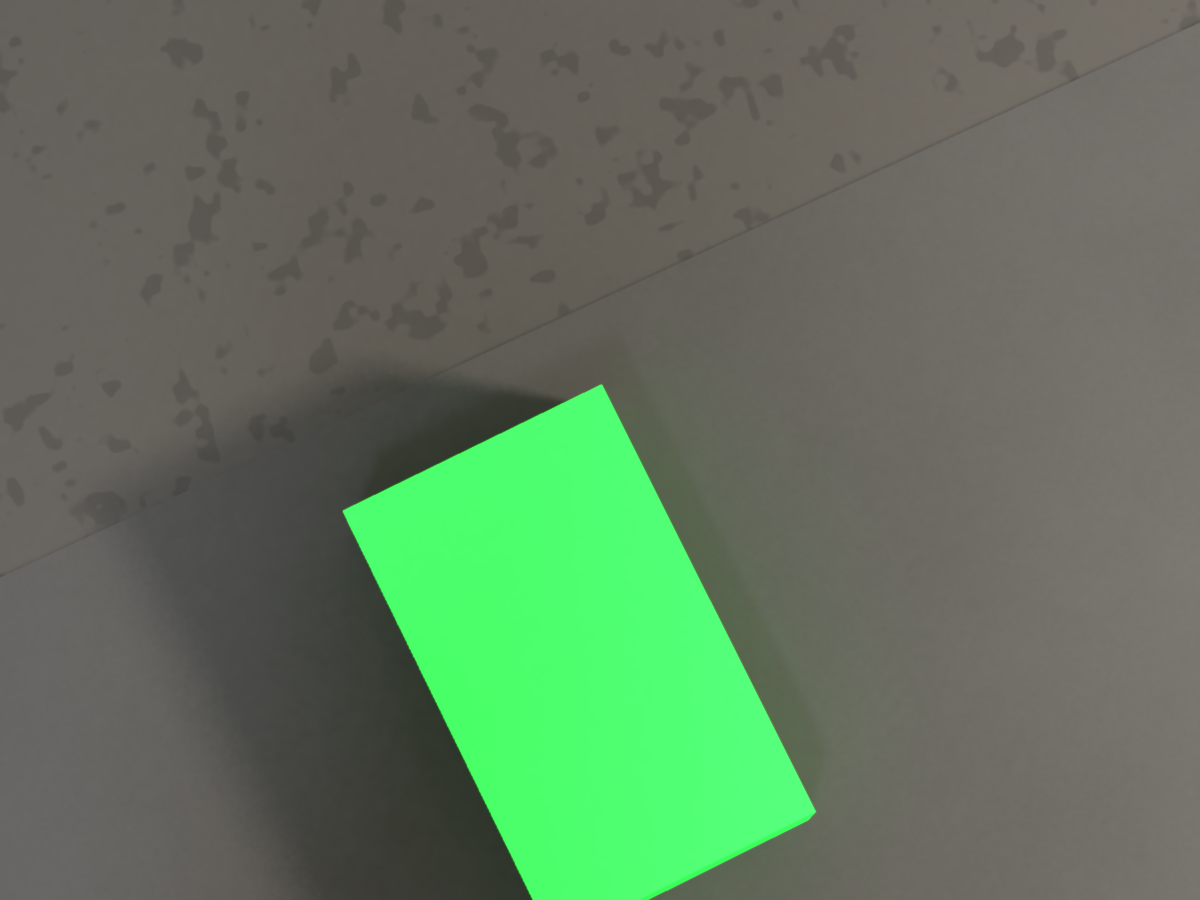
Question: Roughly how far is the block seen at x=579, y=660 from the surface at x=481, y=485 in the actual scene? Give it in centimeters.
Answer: distance from the block seen at x=579, y=660 to the surface at x=481, y=485 is roughly 2.9 cm

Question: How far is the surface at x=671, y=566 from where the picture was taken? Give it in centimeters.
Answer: Looking through the camera, the surface at x=671, y=566 is about 58.7 cm away.

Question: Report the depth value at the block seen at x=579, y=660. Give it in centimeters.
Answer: The block seen at x=579, y=660 lies at roughly 58.5 cm from the camera.

